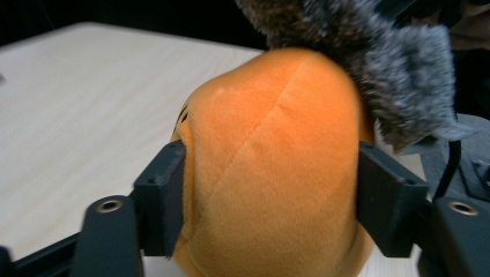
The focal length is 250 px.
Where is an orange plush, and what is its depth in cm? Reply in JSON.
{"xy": [274, 124], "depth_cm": 7.5}
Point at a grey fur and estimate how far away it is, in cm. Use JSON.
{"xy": [395, 59], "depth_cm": 10.8}
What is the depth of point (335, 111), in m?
0.080
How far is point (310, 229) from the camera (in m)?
0.072
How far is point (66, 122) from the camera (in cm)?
26.1
